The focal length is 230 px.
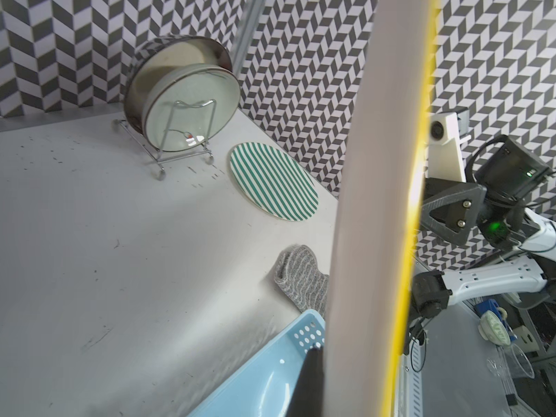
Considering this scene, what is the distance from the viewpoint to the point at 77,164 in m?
0.421

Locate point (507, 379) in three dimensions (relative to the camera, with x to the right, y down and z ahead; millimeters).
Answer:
(714, 500, 592)

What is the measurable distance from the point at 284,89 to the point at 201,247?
19.26 inches

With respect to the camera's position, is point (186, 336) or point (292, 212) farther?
point (292, 212)

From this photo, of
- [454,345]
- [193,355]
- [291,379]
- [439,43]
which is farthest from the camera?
[454,345]

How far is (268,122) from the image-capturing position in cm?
76.1

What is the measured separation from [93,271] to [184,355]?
0.507ft

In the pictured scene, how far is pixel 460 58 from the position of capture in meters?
0.483

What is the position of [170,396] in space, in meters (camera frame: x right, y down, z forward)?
(-0.126, 0.211, 0.292)

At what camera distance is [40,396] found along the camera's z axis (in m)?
0.257

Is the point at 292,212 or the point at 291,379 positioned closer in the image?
the point at 291,379

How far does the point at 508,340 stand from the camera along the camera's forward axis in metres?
0.622

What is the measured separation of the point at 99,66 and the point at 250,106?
38.4 cm

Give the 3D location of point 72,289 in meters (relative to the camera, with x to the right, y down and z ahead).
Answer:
(-0.241, 0.093, 0.320)

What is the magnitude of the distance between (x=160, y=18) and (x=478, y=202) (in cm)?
56.3

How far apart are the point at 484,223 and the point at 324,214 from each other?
1.294 ft

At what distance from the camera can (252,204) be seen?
1.794 ft

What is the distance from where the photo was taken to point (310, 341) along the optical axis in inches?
14.16

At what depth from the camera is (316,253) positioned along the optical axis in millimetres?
545

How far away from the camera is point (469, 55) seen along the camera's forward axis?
0.473 meters

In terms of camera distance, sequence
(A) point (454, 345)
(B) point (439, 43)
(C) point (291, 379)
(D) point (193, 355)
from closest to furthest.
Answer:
(D) point (193, 355) < (C) point (291, 379) < (B) point (439, 43) < (A) point (454, 345)

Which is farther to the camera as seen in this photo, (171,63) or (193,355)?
(171,63)

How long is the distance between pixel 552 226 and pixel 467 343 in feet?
1.684
